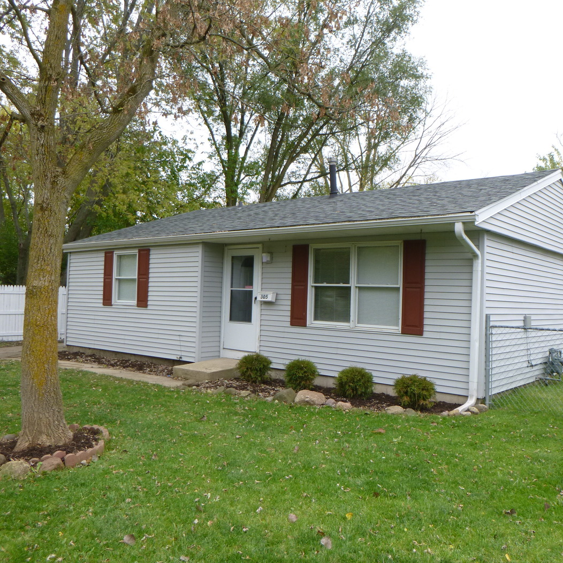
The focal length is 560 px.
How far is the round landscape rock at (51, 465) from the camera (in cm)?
478.1
